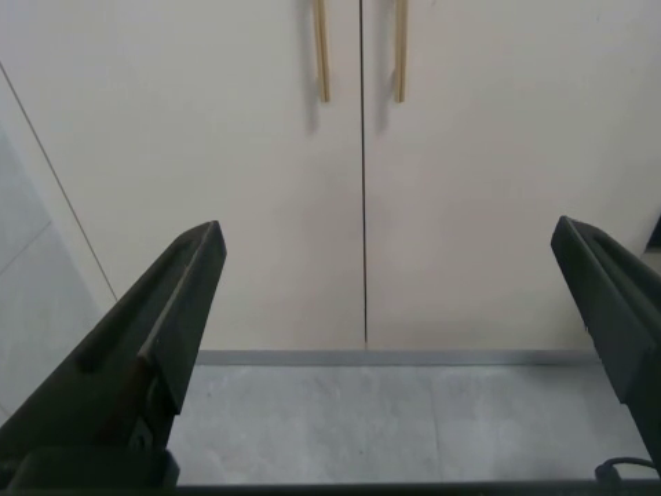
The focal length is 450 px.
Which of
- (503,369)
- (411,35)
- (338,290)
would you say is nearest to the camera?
(411,35)

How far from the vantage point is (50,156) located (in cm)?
55.6

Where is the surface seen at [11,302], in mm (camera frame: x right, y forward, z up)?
(-387, 553, -66)

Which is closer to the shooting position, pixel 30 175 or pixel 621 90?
pixel 621 90

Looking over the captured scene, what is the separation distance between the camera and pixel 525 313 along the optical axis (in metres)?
0.669

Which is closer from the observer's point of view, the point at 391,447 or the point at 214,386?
the point at 391,447

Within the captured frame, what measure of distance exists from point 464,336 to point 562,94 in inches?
15.62

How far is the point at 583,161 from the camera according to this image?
1.687ft

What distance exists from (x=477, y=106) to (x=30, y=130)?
51.8 centimetres

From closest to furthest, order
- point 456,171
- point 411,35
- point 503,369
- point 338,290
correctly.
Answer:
1. point 411,35
2. point 456,171
3. point 338,290
4. point 503,369

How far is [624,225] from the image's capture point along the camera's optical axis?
0.562 metres

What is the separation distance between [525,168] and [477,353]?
15.75 inches

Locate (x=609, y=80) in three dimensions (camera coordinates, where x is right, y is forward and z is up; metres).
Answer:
(0.300, 0.457, 0.180)

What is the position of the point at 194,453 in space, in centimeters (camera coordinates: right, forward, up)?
(-22.3, 73.1, -33.9)

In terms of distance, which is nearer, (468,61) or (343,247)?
(468,61)

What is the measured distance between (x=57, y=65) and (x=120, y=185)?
147 millimetres

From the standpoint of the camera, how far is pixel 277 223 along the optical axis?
598 mm

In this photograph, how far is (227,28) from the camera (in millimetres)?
457

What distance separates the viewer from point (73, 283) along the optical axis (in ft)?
2.155

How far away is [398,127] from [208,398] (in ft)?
1.932

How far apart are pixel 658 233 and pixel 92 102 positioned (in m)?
0.725

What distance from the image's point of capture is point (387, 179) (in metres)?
0.548

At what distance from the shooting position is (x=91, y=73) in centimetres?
49.3
